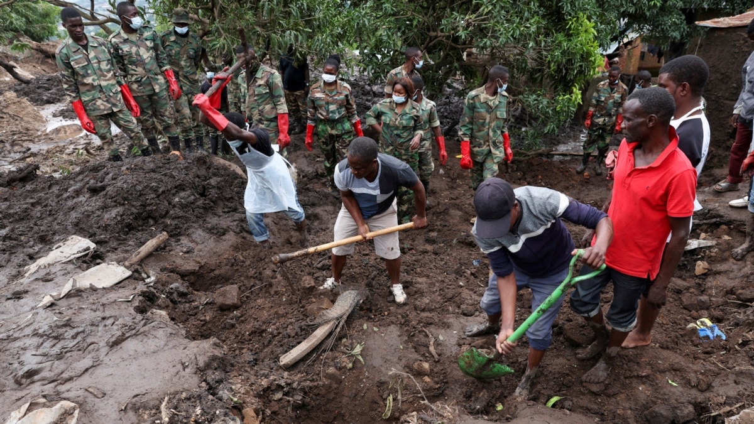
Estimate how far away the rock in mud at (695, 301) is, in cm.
404.7
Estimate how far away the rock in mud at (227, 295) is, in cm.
418.4
